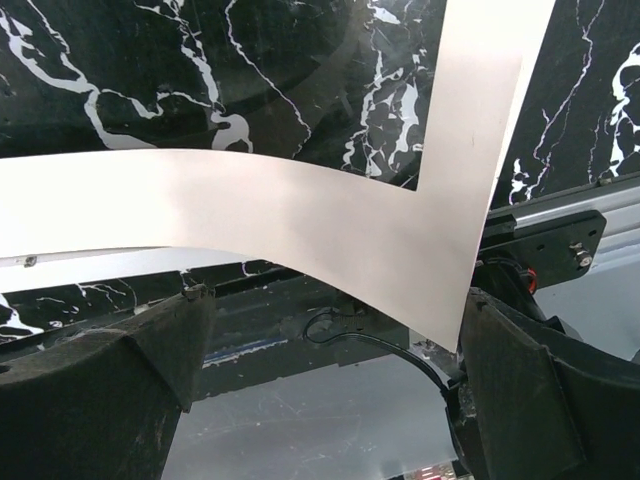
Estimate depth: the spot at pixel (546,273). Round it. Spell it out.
thirty-three centimetres
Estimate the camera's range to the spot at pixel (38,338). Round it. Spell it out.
twenty-nine centimetres
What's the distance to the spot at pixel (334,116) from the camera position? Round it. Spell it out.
twenty-one centimetres
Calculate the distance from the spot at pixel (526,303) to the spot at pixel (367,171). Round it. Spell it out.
thirteen centimetres
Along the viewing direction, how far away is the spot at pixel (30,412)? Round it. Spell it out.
seven centimetres
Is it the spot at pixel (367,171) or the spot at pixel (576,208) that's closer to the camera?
the spot at pixel (367,171)
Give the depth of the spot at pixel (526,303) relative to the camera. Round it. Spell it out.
twenty-six centimetres
